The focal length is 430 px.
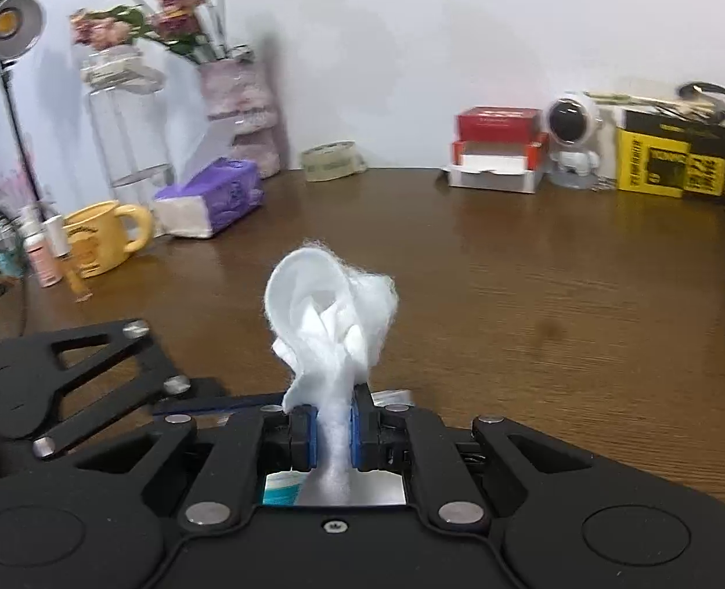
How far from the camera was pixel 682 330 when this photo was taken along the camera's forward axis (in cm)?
26.1

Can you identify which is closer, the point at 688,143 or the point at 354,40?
the point at 688,143

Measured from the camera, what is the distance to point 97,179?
3.973 ft

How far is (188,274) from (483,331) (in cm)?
32.7

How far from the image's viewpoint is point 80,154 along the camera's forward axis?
3.927ft

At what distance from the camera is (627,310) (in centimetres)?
29.5

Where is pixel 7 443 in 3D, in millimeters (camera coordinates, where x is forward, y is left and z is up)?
(121, 140, -61)

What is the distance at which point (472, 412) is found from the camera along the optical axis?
0.789 feet

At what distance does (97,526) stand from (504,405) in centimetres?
23.2

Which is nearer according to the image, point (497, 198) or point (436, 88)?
point (497, 198)

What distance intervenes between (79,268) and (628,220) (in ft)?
2.131

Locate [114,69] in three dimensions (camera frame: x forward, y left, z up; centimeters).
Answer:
(45.6, 33.1, 30.7)

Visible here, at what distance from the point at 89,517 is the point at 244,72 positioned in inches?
30.00

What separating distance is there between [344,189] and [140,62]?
36.4cm

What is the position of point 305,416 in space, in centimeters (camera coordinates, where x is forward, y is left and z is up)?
(10.0, 1.3, -2.9)

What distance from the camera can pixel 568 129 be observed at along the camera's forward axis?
51.2 centimetres

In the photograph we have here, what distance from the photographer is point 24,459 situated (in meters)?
0.122

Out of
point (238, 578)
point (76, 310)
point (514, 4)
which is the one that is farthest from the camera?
point (514, 4)

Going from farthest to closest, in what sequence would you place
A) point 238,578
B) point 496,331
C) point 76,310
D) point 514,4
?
1. point 514,4
2. point 76,310
3. point 496,331
4. point 238,578

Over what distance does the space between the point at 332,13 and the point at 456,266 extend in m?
0.534

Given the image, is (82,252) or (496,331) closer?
(496,331)

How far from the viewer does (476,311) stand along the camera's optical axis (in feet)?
1.072

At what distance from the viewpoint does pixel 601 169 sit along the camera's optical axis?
21.51 inches
